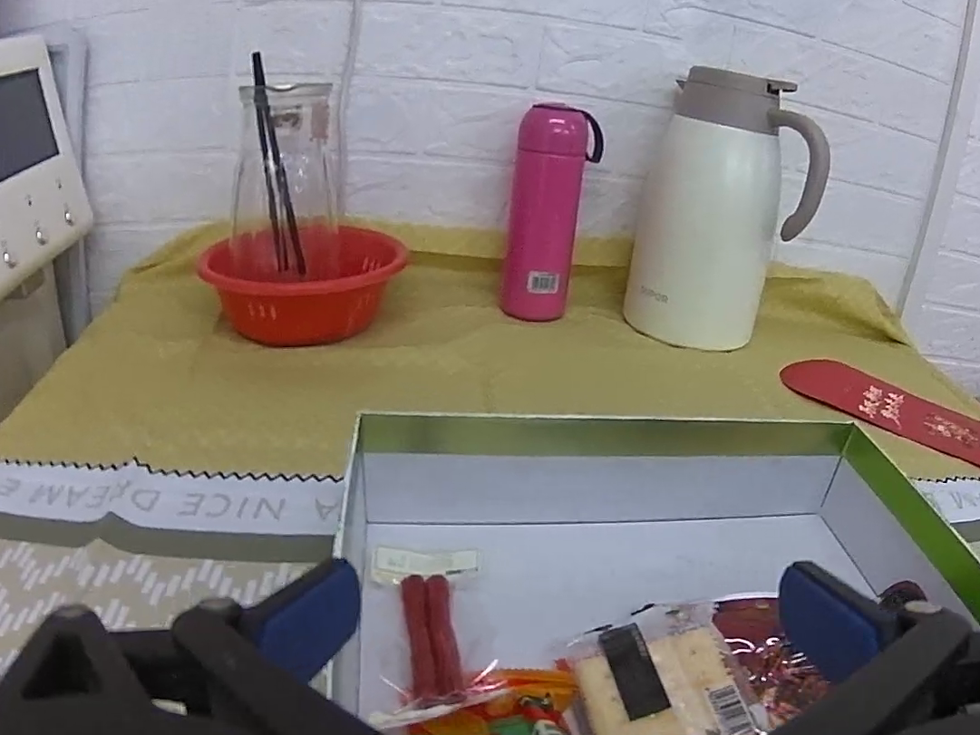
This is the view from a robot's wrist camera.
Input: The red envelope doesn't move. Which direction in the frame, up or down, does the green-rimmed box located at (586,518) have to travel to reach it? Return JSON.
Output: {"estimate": "up"}
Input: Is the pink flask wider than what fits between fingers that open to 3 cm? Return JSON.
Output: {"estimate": true}
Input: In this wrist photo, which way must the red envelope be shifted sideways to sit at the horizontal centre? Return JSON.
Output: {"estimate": "left"}
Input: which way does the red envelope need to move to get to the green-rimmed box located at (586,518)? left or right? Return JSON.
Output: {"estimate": "left"}
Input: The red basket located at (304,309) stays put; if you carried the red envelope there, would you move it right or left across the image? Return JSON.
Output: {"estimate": "left"}
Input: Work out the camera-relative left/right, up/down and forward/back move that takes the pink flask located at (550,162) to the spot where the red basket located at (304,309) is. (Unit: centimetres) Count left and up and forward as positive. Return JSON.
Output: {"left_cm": 18.4, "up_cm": -13.7, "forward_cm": -7.9}
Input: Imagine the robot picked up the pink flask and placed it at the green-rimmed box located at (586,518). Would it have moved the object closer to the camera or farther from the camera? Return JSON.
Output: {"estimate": "closer"}
